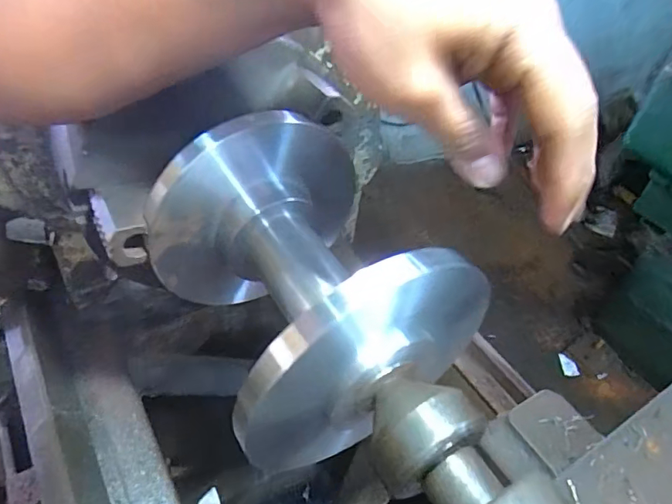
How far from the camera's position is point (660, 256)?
149.0cm

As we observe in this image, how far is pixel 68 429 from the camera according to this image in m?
0.46

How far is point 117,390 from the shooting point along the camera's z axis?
1.712 feet

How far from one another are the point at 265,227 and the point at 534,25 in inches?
7.98

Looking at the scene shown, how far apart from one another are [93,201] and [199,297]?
0.333 feet

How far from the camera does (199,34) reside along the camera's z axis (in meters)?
0.23

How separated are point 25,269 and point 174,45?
1.429 ft

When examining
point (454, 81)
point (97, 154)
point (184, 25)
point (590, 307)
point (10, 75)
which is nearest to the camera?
point (454, 81)

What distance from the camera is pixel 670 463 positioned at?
15.80 inches

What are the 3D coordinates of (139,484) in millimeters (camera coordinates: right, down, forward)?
(-181, 214, 453)

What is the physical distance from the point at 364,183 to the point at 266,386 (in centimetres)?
46.7

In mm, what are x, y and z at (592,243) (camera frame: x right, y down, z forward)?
(1119, -39, 2144)

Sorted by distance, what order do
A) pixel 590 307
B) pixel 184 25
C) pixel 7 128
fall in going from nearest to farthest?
pixel 184 25 → pixel 7 128 → pixel 590 307

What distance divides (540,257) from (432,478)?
6.440 ft

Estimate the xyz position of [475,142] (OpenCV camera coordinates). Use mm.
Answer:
(59, -46, 208)

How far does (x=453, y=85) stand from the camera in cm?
18.8

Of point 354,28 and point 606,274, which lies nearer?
point 354,28

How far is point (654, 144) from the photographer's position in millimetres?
1311

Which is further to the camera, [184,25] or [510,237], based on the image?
[510,237]

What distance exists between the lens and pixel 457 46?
0.580ft

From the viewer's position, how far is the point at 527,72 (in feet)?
0.58

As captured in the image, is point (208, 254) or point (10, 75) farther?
point (208, 254)

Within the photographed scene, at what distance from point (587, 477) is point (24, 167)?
0.53m
